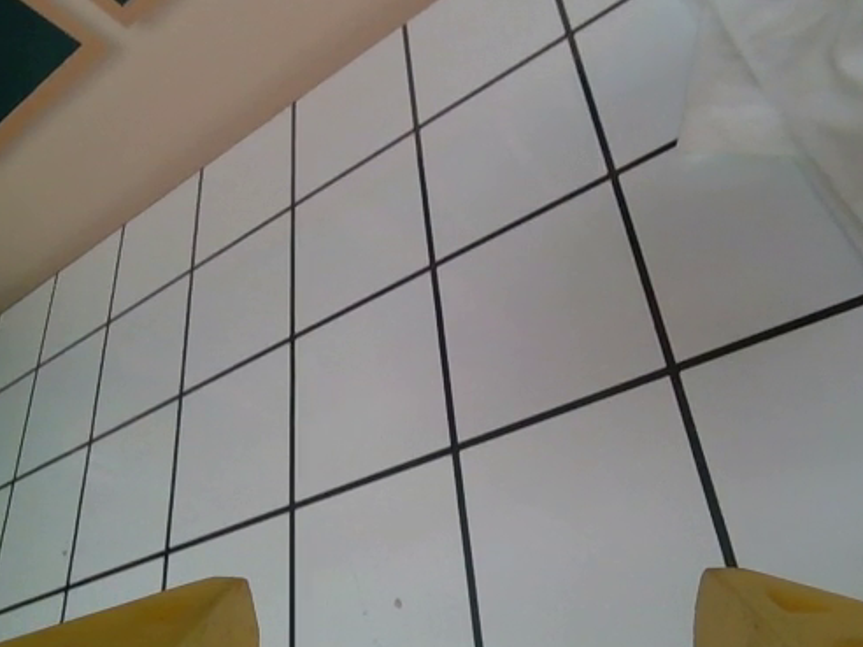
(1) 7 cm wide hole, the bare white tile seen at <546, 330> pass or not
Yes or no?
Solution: No.
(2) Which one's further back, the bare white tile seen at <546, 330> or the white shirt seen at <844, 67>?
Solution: The bare white tile.
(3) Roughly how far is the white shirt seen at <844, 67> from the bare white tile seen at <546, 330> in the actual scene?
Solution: 145 mm.
